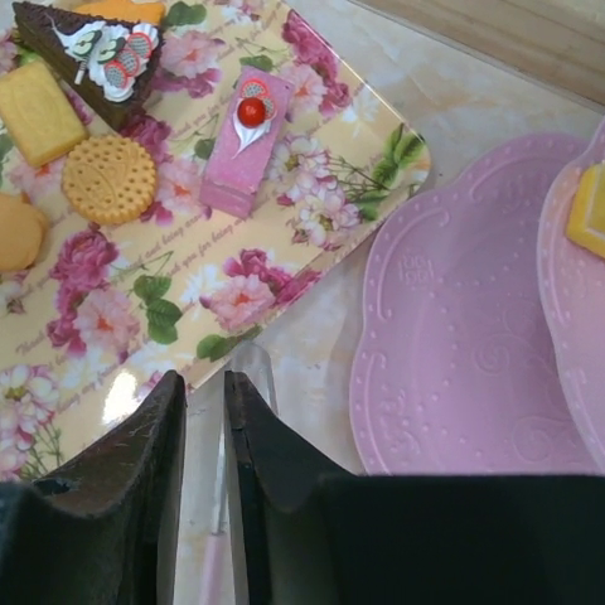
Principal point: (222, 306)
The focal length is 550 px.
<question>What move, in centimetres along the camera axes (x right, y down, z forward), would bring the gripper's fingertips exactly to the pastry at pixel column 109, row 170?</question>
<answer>(-5.3, -8.9, 12.6)</answer>
